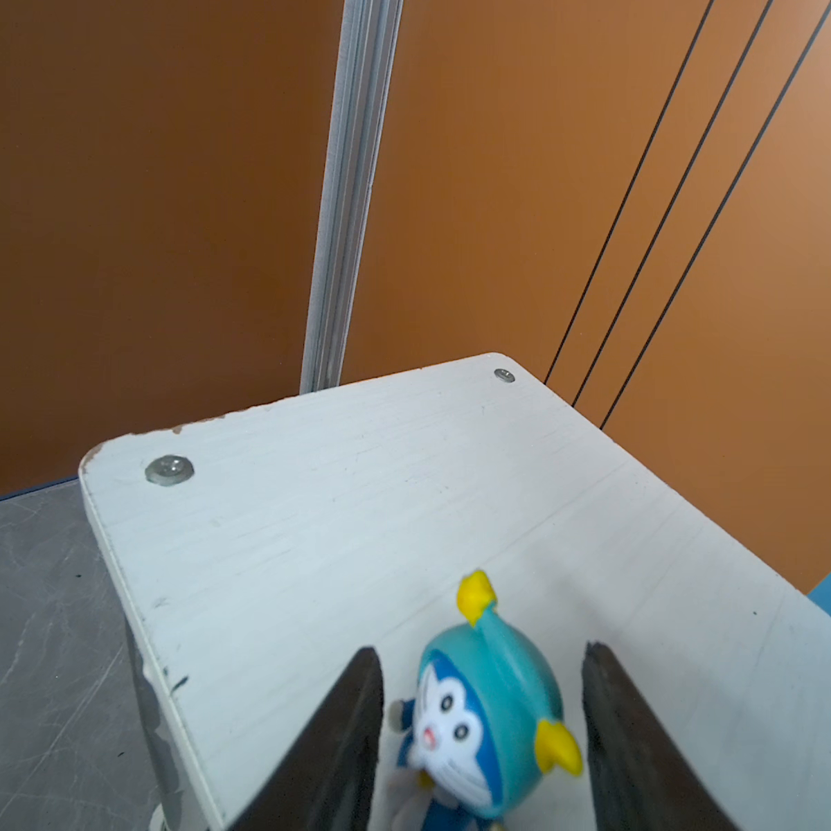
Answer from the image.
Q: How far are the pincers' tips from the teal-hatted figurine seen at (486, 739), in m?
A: Approximately 0.019 m.
